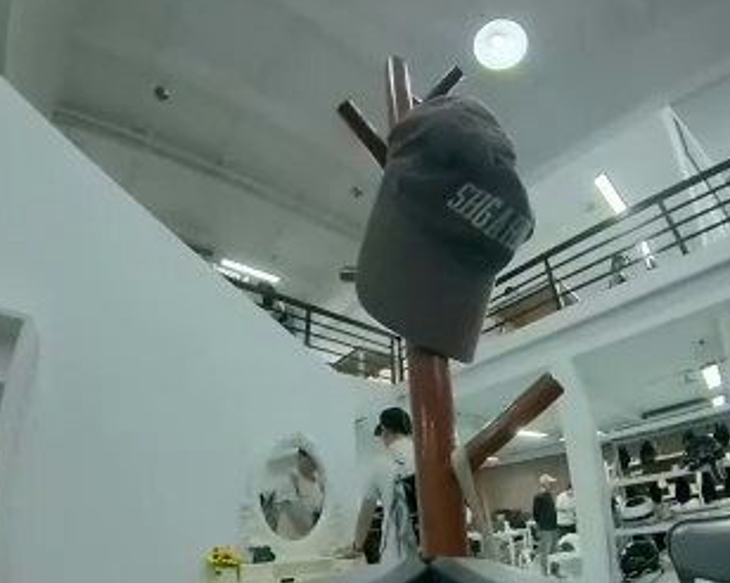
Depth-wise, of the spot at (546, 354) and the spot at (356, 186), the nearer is the spot at (546, 354).
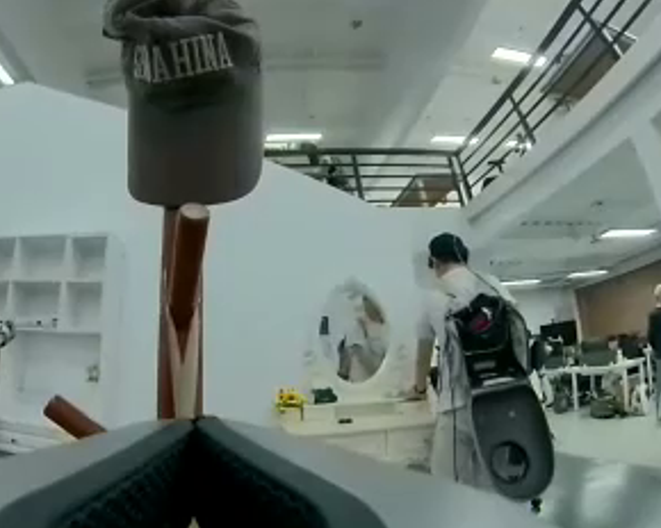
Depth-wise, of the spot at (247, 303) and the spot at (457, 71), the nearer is the spot at (247, 303).
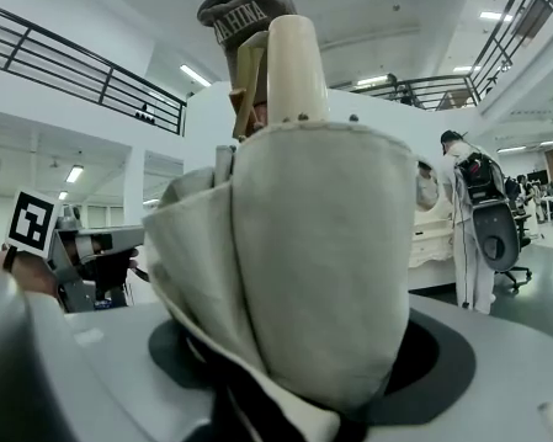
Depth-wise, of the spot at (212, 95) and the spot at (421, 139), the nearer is the spot at (421, 139).
